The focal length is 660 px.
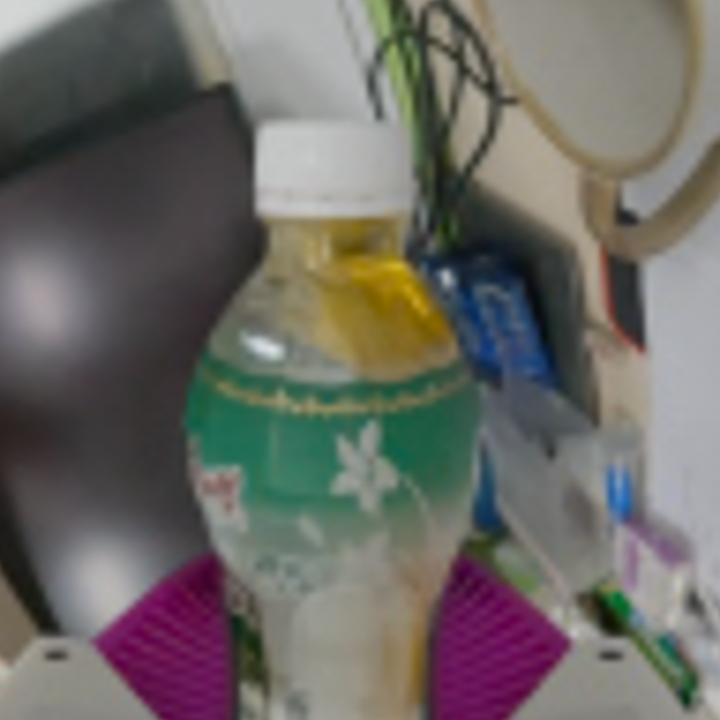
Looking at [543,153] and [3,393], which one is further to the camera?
[3,393]

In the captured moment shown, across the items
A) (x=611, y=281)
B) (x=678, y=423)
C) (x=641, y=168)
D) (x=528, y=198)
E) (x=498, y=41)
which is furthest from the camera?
(x=528, y=198)

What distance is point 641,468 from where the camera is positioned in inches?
15.49

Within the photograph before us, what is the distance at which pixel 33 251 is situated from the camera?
414 millimetres

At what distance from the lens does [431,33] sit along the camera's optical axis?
41.5 centimetres

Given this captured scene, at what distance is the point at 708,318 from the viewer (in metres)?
0.261

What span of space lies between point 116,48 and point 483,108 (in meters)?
0.281

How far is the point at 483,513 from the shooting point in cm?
59.7

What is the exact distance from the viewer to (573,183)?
348 millimetres

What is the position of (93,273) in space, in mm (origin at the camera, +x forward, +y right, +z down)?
(426, -184, -57)

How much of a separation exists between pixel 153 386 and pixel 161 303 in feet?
0.196

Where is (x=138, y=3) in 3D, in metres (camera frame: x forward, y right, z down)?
(0.424, -0.167, -0.267)

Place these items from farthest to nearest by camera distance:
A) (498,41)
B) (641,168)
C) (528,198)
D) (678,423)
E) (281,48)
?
(281,48) → (528,198) → (678,423) → (498,41) → (641,168)

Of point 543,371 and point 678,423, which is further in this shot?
point 543,371

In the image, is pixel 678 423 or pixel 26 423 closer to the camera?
pixel 678 423

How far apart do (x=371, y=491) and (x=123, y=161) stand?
0.379 metres

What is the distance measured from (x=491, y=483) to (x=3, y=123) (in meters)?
0.516

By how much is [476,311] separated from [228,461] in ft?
1.256

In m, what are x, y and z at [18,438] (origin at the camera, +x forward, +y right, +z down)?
(0.441, -0.252, 0.065)

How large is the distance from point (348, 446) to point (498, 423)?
413 mm

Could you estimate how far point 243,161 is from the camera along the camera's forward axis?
42.9 centimetres

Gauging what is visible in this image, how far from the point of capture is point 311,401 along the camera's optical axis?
105mm

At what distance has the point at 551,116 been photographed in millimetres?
151
